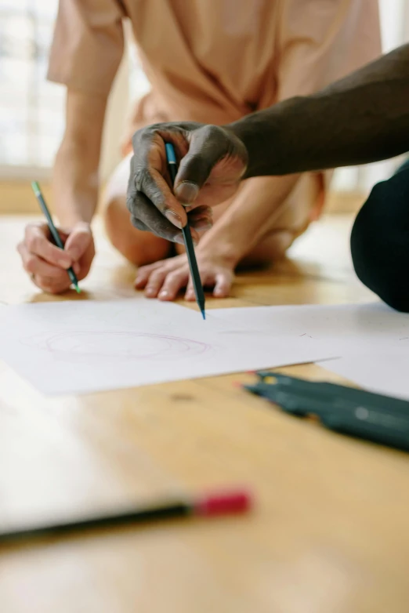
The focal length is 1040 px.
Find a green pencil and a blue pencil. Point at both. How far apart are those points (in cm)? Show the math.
Green pencil: pixel (53, 230), depth ≈ 122.2 cm
Blue pencil: pixel (187, 238), depth ≈ 101.3 cm
Gap in the image plane ≈ 16.2 cm
Depth gap = 122.2 - 101.3 = 20.9 cm
Straight-line distance = sqrt(gap in the image plane^2 + depth gap^2) = sqrt(16.2^2 + 20.9^2) = 26.4 cm
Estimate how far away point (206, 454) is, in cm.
73.0
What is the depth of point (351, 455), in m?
0.73
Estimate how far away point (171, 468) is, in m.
0.71
